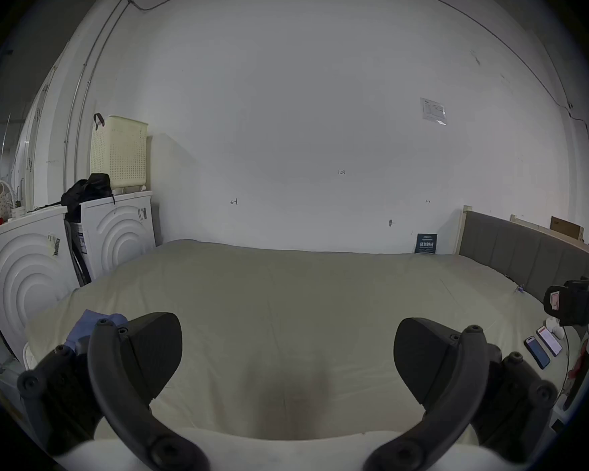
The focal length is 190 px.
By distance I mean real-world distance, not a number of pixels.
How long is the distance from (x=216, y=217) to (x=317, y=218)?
642 millimetres

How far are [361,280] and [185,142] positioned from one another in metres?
1.318

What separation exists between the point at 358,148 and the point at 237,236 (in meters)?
0.910

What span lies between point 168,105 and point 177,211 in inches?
31.53

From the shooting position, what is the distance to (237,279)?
72.2 centimetres

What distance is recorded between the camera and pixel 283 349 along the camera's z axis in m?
0.398

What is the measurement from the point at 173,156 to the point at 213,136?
33.7 centimetres

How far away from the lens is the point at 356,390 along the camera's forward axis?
0.925 feet

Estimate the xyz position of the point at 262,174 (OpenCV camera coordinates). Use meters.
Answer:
(-0.185, -0.359, 1.066)

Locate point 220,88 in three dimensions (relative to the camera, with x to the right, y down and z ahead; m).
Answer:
(-0.477, -0.944, 0.924)

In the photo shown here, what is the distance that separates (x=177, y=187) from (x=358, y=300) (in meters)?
1.267

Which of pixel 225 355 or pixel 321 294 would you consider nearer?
pixel 225 355

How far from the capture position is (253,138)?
39.84 inches

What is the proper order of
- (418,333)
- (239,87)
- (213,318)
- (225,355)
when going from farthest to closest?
(239,87) > (213,318) > (225,355) > (418,333)

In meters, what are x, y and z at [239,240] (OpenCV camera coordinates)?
(-0.349, 0.036, 1.179)

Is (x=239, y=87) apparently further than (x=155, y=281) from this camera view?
Yes

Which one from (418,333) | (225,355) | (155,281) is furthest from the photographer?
(155,281)

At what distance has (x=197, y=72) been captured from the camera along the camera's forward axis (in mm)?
881

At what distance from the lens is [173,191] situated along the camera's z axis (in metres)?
1.130

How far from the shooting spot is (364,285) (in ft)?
2.299

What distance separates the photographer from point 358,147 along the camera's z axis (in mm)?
991

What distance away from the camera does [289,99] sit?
0.934m
